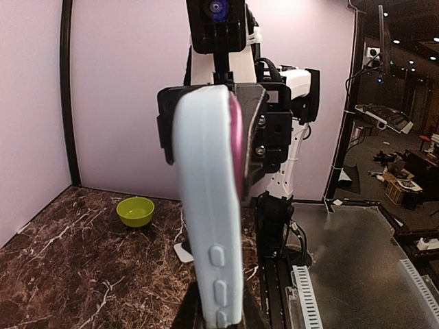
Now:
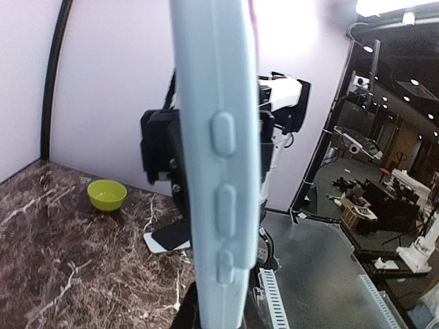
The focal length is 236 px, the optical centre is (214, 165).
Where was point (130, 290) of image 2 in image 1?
[162, 301]
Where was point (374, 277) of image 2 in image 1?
[416, 261]
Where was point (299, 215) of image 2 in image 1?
[334, 202]
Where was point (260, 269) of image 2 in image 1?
[294, 267]
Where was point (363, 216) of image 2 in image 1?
[407, 190]
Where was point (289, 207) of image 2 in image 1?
[323, 195]
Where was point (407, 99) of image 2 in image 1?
[434, 59]
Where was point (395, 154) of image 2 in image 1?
[432, 118]
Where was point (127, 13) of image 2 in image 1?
[124, 33]
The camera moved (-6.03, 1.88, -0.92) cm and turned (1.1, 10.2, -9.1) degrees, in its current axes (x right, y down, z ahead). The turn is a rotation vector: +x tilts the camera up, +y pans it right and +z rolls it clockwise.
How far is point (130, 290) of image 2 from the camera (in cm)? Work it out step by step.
In image 1: (162, 301)
Lens distortion: too large to triangulate
Depth by eye ≈ 40.1 cm
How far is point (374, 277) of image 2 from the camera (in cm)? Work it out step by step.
In image 1: (416, 261)
Lens distortion: too large to triangulate
Depth by eye ≈ 60.4 cm
